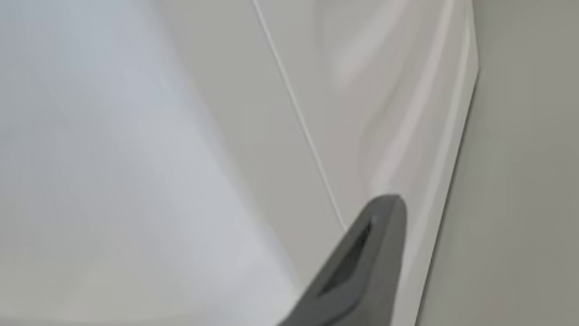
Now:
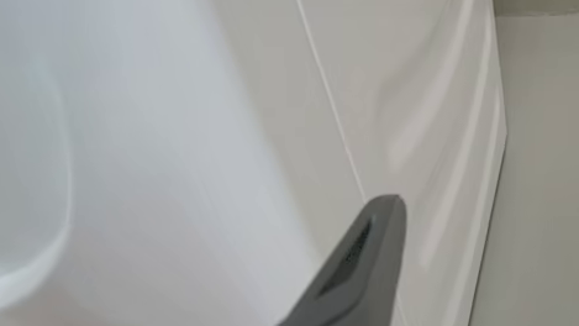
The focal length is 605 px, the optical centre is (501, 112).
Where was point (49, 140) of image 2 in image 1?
out of view
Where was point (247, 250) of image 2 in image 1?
[156, 169]
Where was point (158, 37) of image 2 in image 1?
out of view
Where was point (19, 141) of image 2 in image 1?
out of view
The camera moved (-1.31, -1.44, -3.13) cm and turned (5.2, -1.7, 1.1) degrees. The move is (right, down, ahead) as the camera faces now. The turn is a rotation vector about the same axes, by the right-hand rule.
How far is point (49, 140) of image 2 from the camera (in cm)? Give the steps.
Match in image 1: out of view, so can't triangulate
Estimated depth ≈ 25.2 cm
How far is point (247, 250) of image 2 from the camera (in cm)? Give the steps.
Match in image 1: (156, 169)
Lens distortion: small
With the camera's turn undone = (156, 169) rotated by (-5.2, 1.7, -1.1) degrees = (177, 230)
Disparity in x = 177 - 247 = -70 px
Pixels from centre = 177 - 501 = -324 px
Depth = (focal length * move right - pixels from centre * move ahead) / disparity = (605 * (-1.31) - (-324) * (-3.13)) / (-70) = (-792.55 - 1014.12) / (-70) = -1806.67 / (-70) = 25.8 cm
